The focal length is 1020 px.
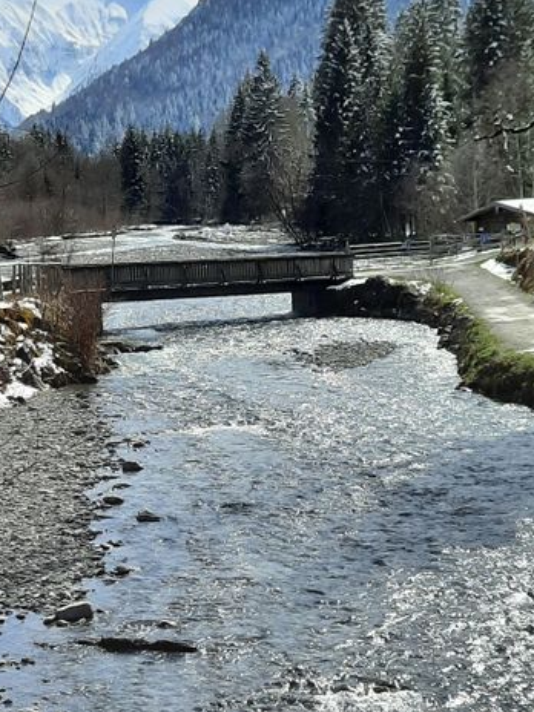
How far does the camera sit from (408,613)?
1042 cm

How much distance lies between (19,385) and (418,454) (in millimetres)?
10931

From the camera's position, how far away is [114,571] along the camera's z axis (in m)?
11.9

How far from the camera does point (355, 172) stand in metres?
72.9

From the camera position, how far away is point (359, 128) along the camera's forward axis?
238ft

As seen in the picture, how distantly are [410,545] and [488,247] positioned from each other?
4692cm

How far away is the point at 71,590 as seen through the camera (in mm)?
11266

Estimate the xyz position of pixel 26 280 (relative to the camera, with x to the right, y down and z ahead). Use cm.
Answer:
(-748, -235, 3199)

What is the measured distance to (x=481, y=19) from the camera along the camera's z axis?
7732cm

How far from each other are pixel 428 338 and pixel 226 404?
1395 centimetres

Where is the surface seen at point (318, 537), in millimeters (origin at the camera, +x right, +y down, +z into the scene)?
(666, 2358, 13148)

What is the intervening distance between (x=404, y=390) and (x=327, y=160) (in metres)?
53.1

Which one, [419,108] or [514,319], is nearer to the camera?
[514,319]

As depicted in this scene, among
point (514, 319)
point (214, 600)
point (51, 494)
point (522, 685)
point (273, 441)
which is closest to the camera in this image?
point (522, 685)

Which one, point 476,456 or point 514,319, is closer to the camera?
point 476,456

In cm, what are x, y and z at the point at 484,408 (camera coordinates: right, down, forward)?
(468, 115, 2198)

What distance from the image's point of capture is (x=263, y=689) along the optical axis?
8671 mm

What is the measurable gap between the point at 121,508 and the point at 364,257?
44727mm

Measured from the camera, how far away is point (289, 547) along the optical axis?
42.1 ft

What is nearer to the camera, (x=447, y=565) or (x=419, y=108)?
(x=447, y=565)

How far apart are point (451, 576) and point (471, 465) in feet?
18.5

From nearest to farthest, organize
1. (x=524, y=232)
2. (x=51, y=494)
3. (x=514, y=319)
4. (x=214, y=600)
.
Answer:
(x=214, y=600) → (x=51, y=494) → (x=514, y=319) → (x=524, y=232)

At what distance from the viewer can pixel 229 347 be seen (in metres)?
35.3
